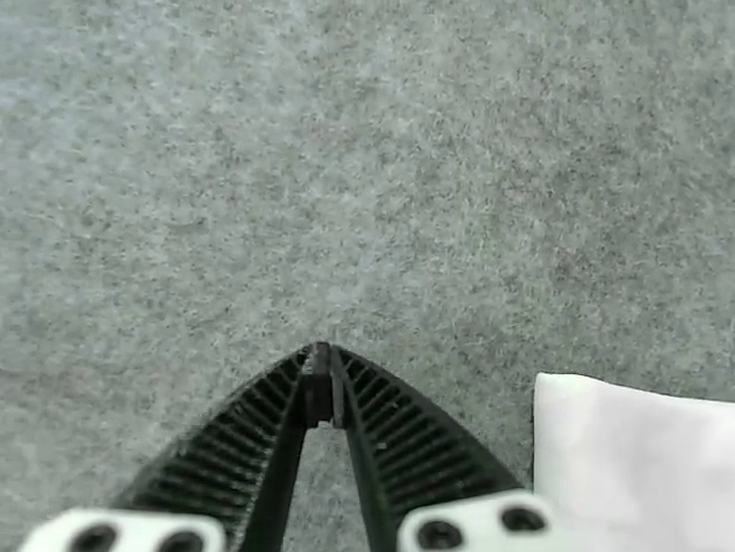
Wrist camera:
- the spot at (423, 71) depth from viewpoint: 16.6 centimeters
- lens-to-spot at (504, 47) distance: 17.0 centimeters
- which farther the spot at (451, 44) or the spot at (177, 461): the spot at (451, 44)
- the spot at (91, 95) distance to camera: 15.4 centimeters
- sensor-to-spot at (569, 393) distance: 16.0 centimeters
